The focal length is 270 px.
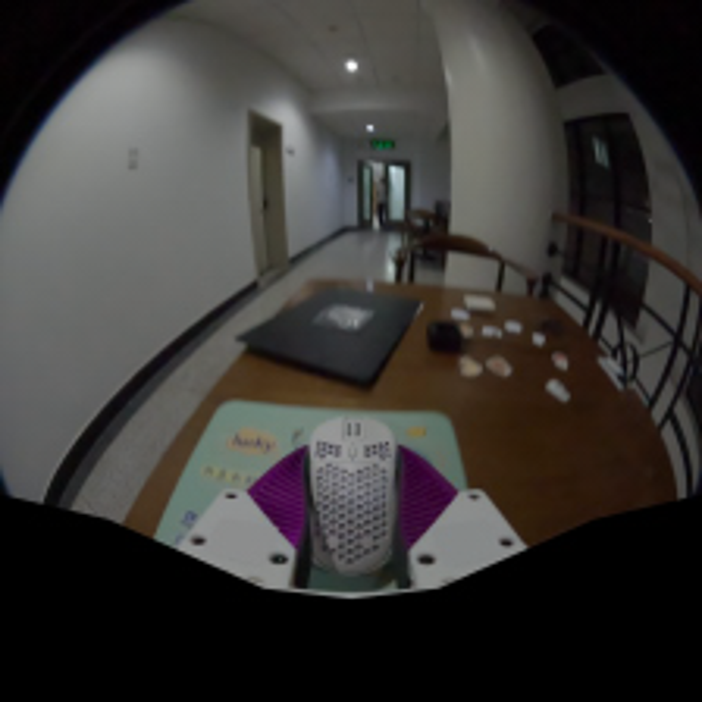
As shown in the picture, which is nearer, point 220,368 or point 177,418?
point 177,418

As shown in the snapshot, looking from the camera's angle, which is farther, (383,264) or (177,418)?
(383,264)

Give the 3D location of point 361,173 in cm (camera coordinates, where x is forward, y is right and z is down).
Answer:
(561.4, 25.1, -422.9)

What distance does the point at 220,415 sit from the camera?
0.285 m

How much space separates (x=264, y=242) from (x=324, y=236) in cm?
209.9

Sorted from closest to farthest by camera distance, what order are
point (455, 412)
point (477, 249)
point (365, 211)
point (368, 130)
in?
1. point (455, 412)
2. point (477, 249)
3. point (368, 130)
4. point (365, 211)

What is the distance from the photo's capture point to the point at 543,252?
3.902 ft

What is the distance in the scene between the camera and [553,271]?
4.191 feet

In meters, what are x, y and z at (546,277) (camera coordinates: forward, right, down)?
(1.257, 1.141, -0.424)

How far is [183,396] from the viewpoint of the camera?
1443mm

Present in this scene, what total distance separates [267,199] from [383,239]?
3117 mm

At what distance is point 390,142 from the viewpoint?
16.608ft

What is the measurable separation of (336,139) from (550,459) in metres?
6.505

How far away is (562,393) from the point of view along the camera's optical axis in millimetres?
301

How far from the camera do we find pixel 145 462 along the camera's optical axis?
3.273 ft

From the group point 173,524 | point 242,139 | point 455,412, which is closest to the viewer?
point 173,524

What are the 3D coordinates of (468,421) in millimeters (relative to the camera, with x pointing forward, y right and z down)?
(278, 130, 79)

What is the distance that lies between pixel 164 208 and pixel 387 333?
1.868 m

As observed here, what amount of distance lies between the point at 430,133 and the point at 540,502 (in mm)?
6323

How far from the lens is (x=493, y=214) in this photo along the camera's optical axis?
124.4 cm

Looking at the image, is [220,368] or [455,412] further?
[220,368]

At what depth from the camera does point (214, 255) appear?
2.078m

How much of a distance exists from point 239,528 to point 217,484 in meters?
0.171
